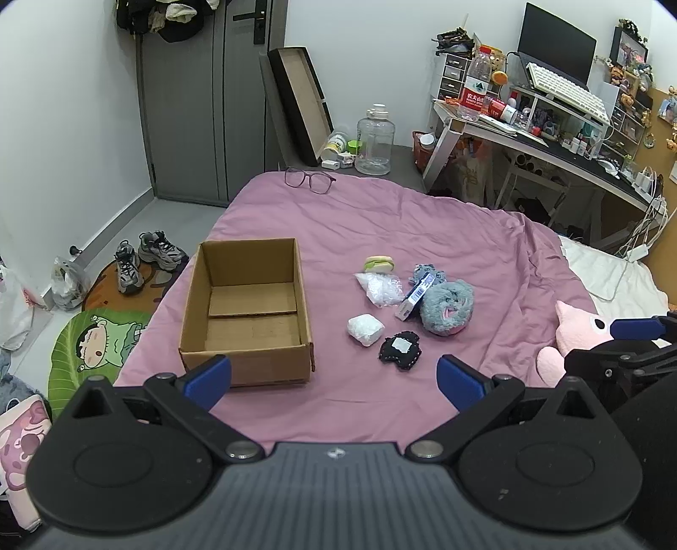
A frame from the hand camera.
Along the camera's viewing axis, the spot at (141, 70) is 1.090 meters out.
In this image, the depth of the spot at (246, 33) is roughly 0.972 meters.
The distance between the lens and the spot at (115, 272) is 1.128 meters.
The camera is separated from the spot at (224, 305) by 0.490 meters.
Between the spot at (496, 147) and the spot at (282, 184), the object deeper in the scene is the spot at (496, 147).
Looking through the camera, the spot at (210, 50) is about 1.031 meters away.
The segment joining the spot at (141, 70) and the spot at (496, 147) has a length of 1.693 meters.
